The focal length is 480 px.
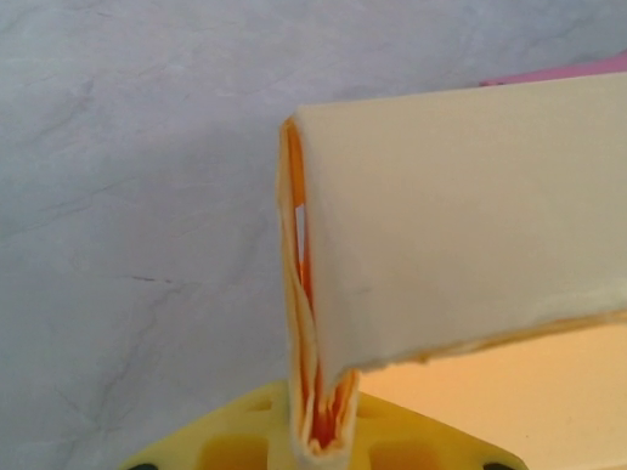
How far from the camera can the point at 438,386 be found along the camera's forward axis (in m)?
0.148

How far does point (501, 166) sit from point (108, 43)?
30.8cm

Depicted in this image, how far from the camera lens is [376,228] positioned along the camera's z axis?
70 mm

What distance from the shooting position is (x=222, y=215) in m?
0.258

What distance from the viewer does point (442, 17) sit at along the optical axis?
0.408 meters

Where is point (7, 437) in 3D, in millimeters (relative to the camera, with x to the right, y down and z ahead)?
(-119, 79, 185)

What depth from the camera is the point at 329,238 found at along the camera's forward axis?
0.070m

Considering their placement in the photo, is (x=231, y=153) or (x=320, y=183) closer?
(x=320, y=183)

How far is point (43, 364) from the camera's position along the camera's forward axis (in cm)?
20.1

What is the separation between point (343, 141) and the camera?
0.081 m

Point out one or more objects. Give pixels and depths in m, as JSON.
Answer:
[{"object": "box", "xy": [506, 220], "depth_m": 0.071}, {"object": "card", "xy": [321, 426], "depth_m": 0.072}]

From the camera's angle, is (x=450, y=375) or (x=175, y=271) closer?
(x=450, y=375)

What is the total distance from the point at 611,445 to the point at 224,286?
0.169 m

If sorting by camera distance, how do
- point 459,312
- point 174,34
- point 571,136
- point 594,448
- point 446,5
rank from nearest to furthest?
point 459,312 < point 571,136 < point 594,448 < point 174,34 < point 446,5

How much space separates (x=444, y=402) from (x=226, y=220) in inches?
6.03

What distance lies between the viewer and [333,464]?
6.1cm

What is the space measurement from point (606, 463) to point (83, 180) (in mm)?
258

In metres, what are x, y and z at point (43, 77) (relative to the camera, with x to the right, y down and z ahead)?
(-0.162, -0.095, 0.285)
